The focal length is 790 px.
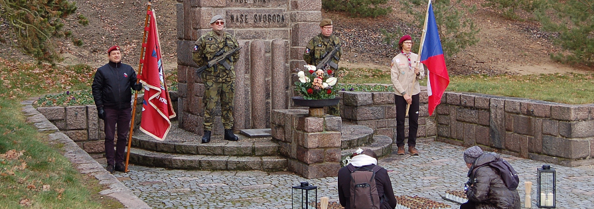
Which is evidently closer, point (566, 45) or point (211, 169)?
point (211, 169)

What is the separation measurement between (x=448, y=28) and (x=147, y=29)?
1498 cm

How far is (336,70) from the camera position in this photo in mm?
12120

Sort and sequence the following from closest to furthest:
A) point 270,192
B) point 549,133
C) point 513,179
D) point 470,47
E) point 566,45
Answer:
point 513,179, point 270,192, point 549,133, point 566,45, point 470,47

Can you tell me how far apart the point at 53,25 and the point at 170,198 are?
235cm

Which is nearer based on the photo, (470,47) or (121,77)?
(121,77)

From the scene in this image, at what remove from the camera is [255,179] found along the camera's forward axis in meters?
10.2

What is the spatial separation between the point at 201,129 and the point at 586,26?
48.9 feet

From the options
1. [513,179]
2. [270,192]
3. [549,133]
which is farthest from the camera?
[549,133]

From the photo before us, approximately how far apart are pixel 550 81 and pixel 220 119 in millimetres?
12696

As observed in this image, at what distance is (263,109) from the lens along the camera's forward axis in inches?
476

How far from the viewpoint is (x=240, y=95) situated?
468 inches

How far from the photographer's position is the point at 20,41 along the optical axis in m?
8.86

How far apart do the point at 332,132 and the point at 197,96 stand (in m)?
2.62

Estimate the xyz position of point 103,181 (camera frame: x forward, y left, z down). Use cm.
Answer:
(817, 201, 80)

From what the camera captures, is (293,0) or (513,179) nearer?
(513,179)

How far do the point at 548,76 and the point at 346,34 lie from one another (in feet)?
23.9

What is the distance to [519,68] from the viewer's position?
26.8m

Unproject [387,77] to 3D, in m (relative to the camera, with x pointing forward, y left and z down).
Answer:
(22.39, -2.54, -0.76)

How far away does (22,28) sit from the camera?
28.8 ft

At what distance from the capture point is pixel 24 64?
20335 mm

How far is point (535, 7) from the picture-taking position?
3093 centimetres

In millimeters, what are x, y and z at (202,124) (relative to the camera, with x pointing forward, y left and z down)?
(11799, 1416, 297)
